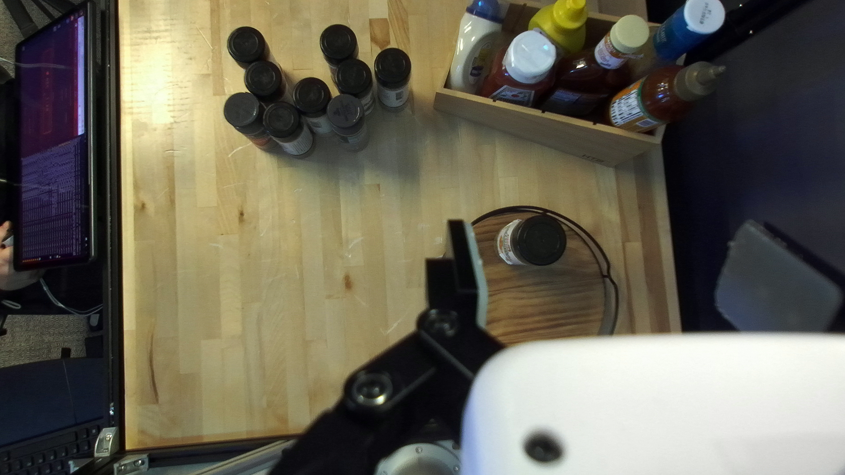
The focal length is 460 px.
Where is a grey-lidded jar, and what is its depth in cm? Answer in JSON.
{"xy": [344, 106], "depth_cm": 54.2}
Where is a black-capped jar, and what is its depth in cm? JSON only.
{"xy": [312, 94], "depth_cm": 54.6}
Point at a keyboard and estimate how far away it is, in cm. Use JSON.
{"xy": [51, 449], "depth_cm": 77.4}
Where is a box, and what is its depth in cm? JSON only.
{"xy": [585, 139], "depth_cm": 59.1}
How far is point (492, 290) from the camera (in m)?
0.617
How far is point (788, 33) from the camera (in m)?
0.644
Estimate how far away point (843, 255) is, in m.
0.580
